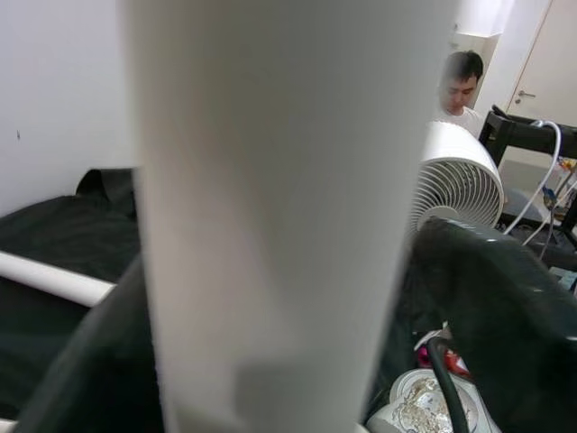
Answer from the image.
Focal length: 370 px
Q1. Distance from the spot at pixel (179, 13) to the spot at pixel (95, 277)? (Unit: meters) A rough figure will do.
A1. approx. 0.50 meters

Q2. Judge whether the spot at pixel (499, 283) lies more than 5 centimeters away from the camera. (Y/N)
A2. Y

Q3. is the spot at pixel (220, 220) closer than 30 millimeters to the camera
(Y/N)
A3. N

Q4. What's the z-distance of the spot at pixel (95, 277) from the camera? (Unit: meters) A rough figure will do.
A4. approx. 0.47 meters

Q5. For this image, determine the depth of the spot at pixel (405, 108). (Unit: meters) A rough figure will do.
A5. approx. 0.05 meters

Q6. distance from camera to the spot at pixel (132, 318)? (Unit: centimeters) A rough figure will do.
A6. approx. 6 centimeters

